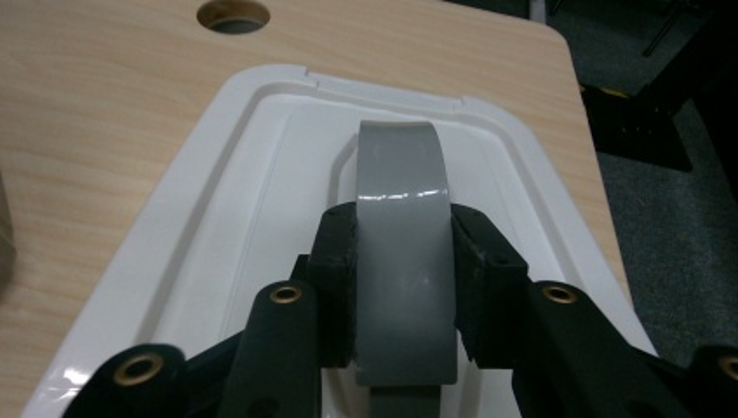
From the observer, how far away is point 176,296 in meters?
0.151

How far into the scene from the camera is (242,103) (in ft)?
0.695

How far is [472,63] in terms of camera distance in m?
0.268

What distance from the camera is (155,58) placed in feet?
0.752

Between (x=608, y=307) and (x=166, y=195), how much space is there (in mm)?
203

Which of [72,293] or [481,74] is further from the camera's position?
[481,74]

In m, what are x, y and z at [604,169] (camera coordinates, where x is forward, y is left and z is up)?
(1.160, -0.730, 0.120)

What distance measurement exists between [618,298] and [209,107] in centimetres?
22.4

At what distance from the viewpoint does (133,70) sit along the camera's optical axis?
221mm

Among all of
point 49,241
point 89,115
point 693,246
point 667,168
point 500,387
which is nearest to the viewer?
point 500,387

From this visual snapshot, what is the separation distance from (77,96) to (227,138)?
0.088m

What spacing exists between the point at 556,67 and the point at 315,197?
0.707 ft

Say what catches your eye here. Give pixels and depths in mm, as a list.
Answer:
- lid (260,201): 181 mm

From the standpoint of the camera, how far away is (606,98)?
53.05 inches

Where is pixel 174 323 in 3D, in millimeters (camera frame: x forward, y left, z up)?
(145, 75, -44)

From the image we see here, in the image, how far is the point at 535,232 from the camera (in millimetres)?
191

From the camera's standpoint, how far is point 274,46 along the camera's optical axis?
0.251 m
